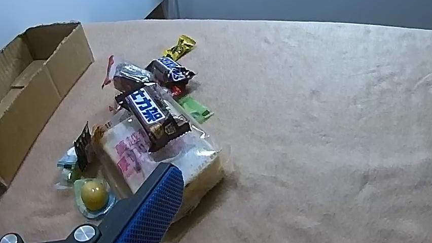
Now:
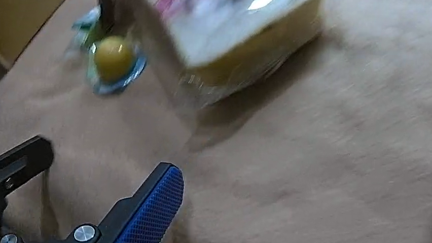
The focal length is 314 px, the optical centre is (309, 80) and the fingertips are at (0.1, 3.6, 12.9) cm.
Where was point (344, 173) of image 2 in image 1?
out of view
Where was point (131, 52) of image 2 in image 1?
[104, 192]
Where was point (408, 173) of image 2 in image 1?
out of view
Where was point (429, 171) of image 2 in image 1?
out of view
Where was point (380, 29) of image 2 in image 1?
[264, 170]
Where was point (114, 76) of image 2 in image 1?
[96, 208]
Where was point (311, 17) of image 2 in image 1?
[214, 171]
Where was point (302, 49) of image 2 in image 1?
[212, 190]
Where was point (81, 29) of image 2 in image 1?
[65, 168]
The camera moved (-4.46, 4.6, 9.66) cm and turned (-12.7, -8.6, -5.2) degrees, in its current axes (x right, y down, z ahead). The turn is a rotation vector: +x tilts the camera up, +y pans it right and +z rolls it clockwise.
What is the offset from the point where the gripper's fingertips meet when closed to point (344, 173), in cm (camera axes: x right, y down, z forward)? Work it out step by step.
Same point in image 1: out of view, so can't triangulate
Estimated depth ~ 12.4 cm
Right of the camera = (x - centre x) * depth / focal length = (344 - 309) * 12.4 / 314 = 1.4 cm
Down from the camera = (y - centre y) * depth / focal length = (173 - 80) * 12.4 / 314 = 3.7 cm
From the fingertips = (right, down, depth) - fingertips = (1.4, 3.7, 12.4) - (0.1, 3.6, 12.9) = (1.3, 0.1, -0.5) cm
Between the fingers? yes
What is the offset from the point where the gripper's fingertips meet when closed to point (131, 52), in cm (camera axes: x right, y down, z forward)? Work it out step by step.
Same point in image 1: (104, 192)
Lens distortion: too large to triangulate
Estimated depth ~ 16.2 cm
Right of the camera ~ -10.4 cm
Down from the camera ~ -1.6 cm
From the fingertips = (right, down, depth) - fingertips = (-10.4, -1.6, 16.2) - (0.1, 3.6, 12.9) = (-10.5, -5.2, 3.3) cm
Between the fingers? no
